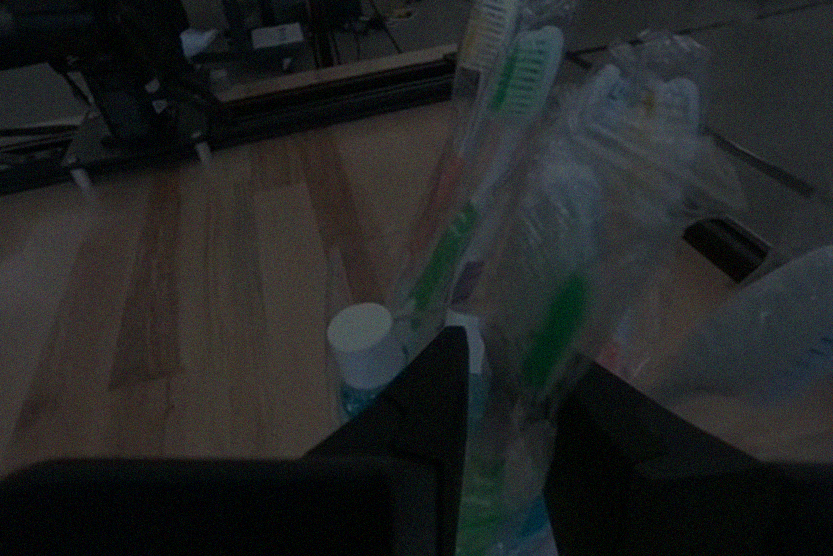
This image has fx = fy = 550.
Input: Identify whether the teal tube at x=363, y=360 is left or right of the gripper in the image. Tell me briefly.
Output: Left for the teal tube at x=363, y=360.
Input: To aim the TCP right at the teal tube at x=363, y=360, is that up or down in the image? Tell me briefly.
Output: Camera frame says down.
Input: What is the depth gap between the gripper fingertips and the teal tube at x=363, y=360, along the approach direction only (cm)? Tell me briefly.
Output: Close to 5.9 centimeters.
